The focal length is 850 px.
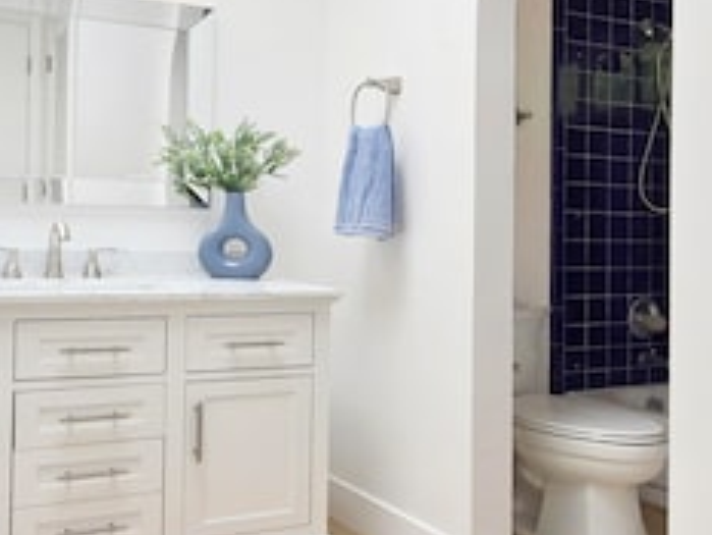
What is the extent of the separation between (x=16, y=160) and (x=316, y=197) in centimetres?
108

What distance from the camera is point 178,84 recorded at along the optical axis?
280 centimetres

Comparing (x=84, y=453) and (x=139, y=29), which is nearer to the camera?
(x=84, y=453)

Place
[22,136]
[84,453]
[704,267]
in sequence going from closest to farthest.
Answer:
[704,267]
[84,453]
[22,136]

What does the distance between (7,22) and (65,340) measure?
1.07 m

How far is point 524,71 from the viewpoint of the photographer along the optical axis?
326cm

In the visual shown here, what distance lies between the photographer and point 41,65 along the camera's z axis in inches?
100

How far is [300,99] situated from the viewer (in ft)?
10.0

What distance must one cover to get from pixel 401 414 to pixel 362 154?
83 cm

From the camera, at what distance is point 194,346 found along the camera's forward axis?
2.31 metres

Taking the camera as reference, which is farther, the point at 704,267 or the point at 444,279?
the point at 444,279

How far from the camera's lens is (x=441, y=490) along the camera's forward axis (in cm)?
260

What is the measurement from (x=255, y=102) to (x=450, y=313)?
3.38 feet

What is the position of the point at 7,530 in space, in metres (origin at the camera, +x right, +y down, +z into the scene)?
(-0.87, 0.65, 2.05)

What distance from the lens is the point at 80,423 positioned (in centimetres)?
214

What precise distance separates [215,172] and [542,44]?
1411 mm

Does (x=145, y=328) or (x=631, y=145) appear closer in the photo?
(x=145, y=328)

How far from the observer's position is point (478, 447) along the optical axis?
8.23 feet

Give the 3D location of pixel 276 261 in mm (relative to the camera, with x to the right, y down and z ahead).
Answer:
(-304, -27, 3059)

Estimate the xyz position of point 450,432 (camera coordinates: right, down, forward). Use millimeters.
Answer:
(255, 474, 2572)

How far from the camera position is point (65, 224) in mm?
2613

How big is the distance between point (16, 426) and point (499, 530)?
1.37 m

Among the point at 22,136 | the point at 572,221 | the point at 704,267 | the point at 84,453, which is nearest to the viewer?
the point at 704,267
